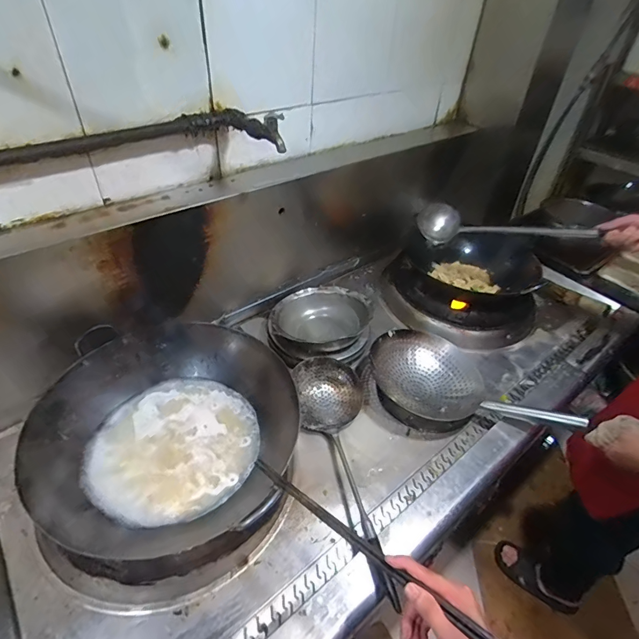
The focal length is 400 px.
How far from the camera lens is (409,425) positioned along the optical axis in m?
1.025

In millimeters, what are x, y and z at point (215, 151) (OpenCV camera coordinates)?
(-263, -424, 1013)

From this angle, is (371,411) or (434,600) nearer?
(434,600)

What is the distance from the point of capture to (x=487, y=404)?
1006 mm

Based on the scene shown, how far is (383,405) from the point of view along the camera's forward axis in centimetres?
105.6

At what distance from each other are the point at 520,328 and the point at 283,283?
849 millimetres

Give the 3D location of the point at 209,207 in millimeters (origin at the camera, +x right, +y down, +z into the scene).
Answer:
(-258, -264, 945)

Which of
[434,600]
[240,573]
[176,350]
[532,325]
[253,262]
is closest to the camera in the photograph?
[434,600]

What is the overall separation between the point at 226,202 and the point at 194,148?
152 mm

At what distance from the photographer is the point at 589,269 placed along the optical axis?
174.4cm

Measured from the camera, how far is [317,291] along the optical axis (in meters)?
1.307

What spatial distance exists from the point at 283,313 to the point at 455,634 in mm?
890

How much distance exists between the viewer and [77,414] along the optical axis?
2.655 feet

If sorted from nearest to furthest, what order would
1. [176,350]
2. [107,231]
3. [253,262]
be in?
[107,231] → [176,350] → [253,262]

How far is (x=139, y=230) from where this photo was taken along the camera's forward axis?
88.3 cm

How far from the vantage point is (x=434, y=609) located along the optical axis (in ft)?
1.610

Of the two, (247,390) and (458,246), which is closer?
(247,390)

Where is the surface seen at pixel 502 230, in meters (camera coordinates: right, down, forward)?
(0.597, -0.289, 1.310)

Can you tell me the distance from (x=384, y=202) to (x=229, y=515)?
3.807 feet

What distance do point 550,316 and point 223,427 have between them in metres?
1.233

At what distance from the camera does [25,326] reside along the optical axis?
0.813 m

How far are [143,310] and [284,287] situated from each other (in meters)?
0.455

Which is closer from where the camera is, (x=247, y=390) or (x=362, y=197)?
(x=247, y=390)
